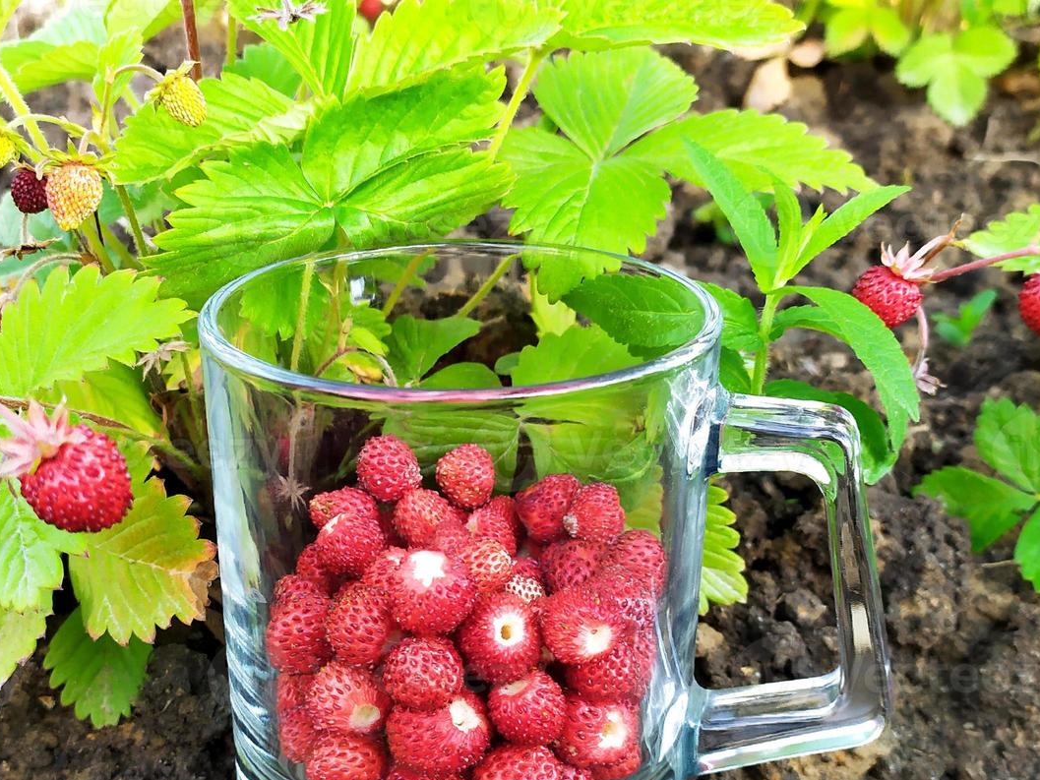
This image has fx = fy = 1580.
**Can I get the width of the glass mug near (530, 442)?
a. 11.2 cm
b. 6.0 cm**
a

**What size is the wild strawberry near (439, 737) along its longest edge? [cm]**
1.7 cm

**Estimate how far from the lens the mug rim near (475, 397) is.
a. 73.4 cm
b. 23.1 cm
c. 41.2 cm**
b

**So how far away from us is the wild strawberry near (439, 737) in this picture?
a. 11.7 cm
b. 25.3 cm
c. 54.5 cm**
b

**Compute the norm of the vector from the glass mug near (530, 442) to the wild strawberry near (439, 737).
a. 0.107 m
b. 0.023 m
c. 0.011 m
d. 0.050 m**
d

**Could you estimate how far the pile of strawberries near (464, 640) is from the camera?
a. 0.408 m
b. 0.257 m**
b

